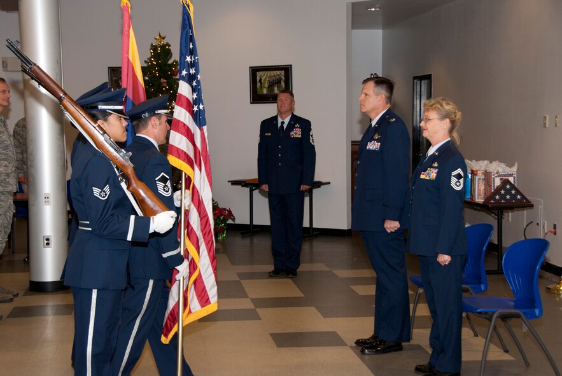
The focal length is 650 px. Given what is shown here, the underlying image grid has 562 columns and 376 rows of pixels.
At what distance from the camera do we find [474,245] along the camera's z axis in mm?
4215

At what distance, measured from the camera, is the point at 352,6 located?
937cm

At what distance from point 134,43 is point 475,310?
2.49 metres

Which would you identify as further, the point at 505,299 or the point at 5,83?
the point at 5,83

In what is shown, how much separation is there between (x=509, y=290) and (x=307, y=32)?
470 centimetres

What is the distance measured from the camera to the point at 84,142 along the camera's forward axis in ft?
8.96

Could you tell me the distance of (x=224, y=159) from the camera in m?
9.37

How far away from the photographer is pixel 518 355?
3.99 m

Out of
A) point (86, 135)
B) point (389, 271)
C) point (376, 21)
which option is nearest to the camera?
point (86, 135)

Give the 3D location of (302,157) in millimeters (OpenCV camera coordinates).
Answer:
(211, -307, 6492)

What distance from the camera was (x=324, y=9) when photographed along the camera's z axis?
8.78 meters

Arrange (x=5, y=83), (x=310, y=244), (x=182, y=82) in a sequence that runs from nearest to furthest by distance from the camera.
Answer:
(x=182, y=82) → (x=5, y=83) → (x=310, y=244)

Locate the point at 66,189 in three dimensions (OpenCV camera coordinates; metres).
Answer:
(-1.95, 0.01, 5.86)

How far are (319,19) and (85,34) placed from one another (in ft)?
11.1

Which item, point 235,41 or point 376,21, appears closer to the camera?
point 235,41

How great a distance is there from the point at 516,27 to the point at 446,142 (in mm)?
4245

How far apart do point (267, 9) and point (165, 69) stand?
102 inches

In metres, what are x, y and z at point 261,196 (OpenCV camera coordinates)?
(-0.28, 0.13, 9.24)

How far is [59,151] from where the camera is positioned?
18.6ft

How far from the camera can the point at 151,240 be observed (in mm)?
2893

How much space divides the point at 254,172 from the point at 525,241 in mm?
5940

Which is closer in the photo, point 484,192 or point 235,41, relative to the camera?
point 484,192

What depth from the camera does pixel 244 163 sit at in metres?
9.30
